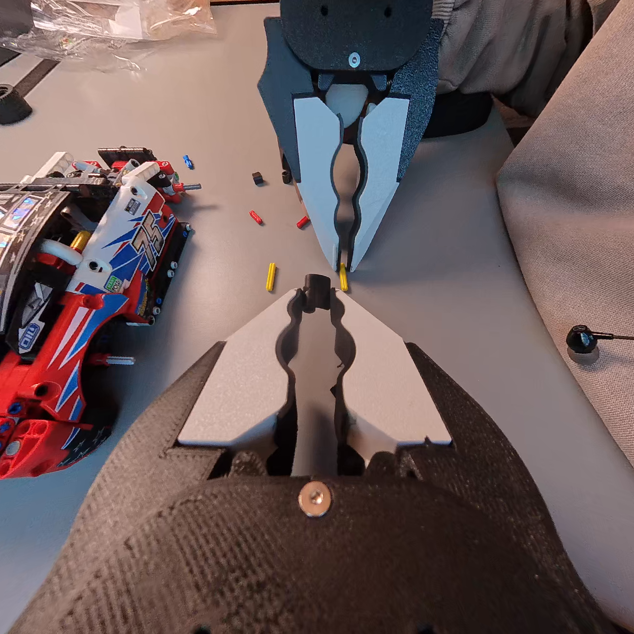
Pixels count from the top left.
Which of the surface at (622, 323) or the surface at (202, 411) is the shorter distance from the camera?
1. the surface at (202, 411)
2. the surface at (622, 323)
1. the surface at (202, 411)
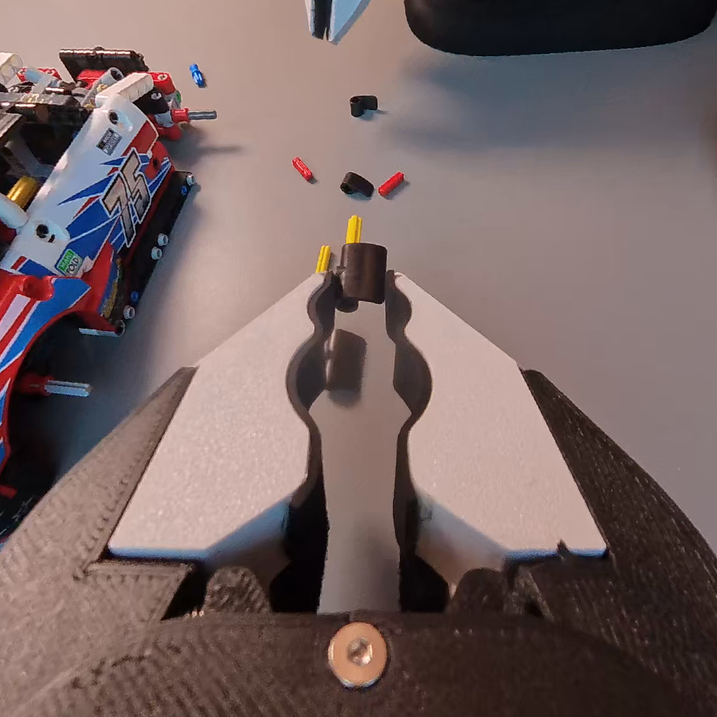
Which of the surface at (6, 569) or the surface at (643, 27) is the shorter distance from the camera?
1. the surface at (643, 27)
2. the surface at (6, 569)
2. the surface at (6, 569)
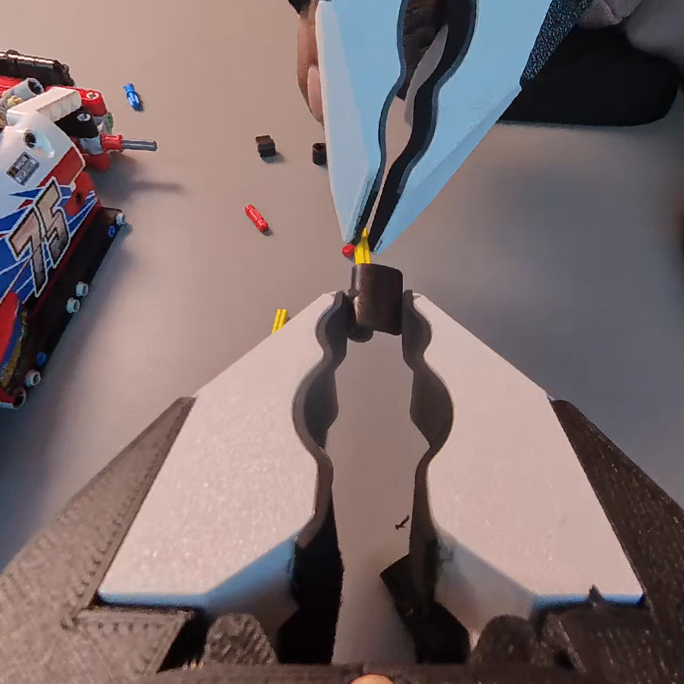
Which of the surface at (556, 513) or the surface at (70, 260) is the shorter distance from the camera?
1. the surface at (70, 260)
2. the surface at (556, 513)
2. the surface at (556, 513)
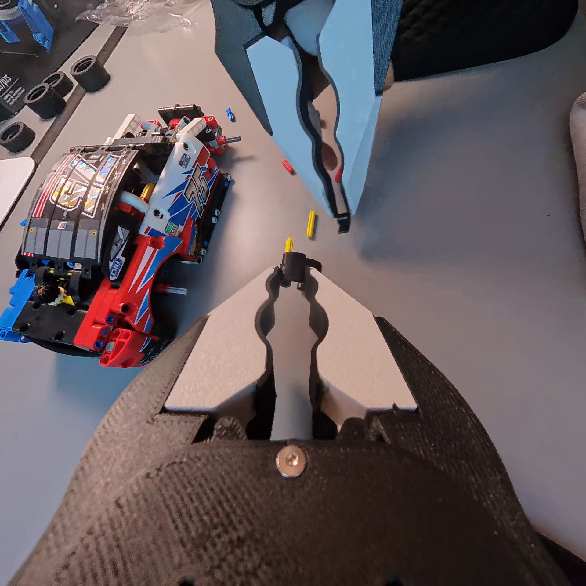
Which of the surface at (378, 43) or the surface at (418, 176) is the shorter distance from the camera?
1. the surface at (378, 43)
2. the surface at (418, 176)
1. the surface at (378, 43)
